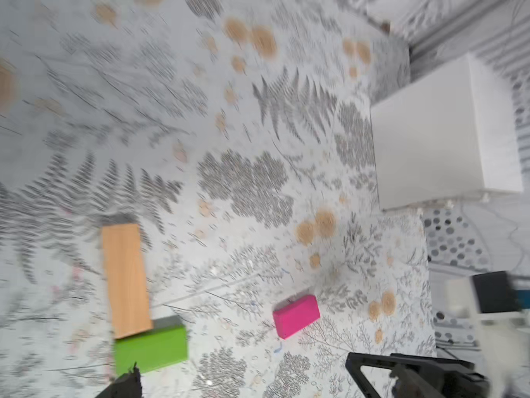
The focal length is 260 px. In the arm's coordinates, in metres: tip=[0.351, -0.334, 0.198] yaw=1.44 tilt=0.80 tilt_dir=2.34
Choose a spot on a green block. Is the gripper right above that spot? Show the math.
Green block: pixel (150, 349)
Where the gripper would land: (158, 313)
Gap right in the image ≈ -0.008 m
Gap up in the image ≈ -0.027 m
Image right, in the arm's axes = (cos(yaw), sin(yaw)) = (cos(1.44), sin(1.44)) = (0.130, 0.991)
Image up, in the arm's axes = (-sin(yaw), cos(yaw)) = (-0.991, 0.130)
Move = gap right · image right + gap up · image up = -0.008 · (0.130, 0.991) + (-0.027) · (-0.991, 0.130) = (0.026, -0.011) m
Goal = tip + move = (0.351, -0.334) + (0.026, -0.011) = (0.377, -0.345) m
Length of the move = √(0.026² + (-0.011)²) = 0.028 m
Lined up (within 0.02 m)? 0.028 ≥ 0.02, so no
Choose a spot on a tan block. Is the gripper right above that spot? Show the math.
Tan block: pixel (126, 280)
Where the gripper would land: (158, 313)
Gap right in the image ≈ -0.030 m
Gap up in the image ≈ 0.029 m
Image right, in the arm's axes = (cos(yaw), sin(yaw)) = (cos(1.44), sin(1.44)) = (0.130, 0.991)
Image up, in the arm's axes = (-sin(yaw), cos(yaw)) = (-0.991, 0.130)
Move = gap right · image right + gap up · image up = -0.030 · (0.130, 0.991) + 0.029 · (-0.991, 0.130) = (-0.033, -0.026) m
Goal = tip + move = (0.351, -0.334) + (-0.033, -0.026) = (0.318, -0.360) m
Length of the move = √((-0.033)² + (-0.026)²) = 0.042 m
Lined up (within 0.02 m)? 0.042 ≥ 0.02, so no
